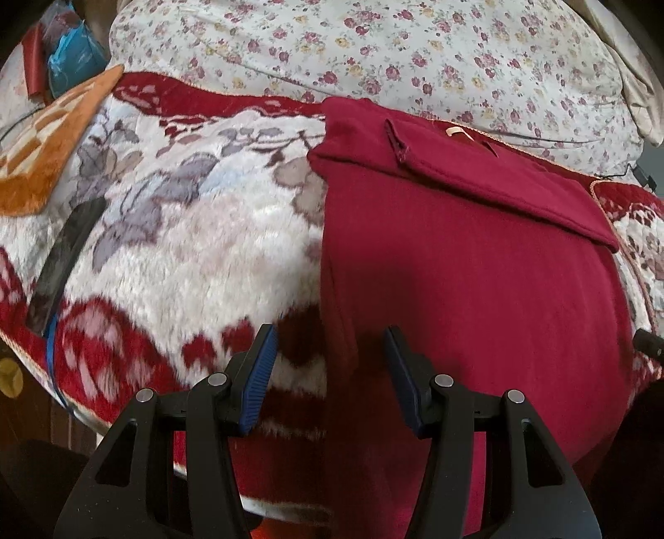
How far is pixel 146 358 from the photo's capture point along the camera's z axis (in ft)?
0.360

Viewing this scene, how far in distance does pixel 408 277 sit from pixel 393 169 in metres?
0.089

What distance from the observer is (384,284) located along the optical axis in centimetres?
13.5

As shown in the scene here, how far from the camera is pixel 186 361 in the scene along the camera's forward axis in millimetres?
117

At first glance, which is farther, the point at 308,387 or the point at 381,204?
the point at 381,204

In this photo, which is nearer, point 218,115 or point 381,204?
point 381,204

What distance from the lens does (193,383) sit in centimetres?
11.2

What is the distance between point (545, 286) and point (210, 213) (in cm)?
25.9

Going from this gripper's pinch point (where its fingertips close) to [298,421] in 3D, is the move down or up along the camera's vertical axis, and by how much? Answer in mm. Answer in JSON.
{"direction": "down", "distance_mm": 40}

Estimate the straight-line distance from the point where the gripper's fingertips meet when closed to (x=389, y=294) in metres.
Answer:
0.040

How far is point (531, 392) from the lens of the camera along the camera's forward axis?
105 mm

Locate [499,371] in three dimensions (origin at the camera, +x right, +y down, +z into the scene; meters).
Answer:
(0.096, 0.056, 0.113)

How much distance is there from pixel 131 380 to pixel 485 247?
9.46 inches

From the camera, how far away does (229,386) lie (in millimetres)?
74

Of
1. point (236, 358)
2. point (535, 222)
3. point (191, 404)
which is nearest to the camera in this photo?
point (191, 404)

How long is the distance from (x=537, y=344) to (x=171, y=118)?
529mm

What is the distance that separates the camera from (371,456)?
9.7 centimetres

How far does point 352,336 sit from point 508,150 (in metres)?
0.399

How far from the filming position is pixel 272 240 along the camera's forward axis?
15.7 cm

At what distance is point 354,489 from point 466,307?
115mm

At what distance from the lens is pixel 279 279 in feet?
0.475

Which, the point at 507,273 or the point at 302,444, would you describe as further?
the point at 507,273

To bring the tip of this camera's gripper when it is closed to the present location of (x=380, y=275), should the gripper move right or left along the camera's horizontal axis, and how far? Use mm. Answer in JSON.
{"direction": "right", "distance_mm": 28}

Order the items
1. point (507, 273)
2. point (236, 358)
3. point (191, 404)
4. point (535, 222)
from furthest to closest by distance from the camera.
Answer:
point (535, 222) > point (507, 273) > point (236, 358) > point (191, 404)

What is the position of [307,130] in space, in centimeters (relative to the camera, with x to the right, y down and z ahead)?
(-2.4, -15.9, 25.5)

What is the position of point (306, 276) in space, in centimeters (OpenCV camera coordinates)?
(-1.3, 0.2, 14.6)

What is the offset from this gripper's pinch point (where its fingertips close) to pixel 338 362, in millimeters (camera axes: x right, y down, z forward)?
(5, 8, -14)
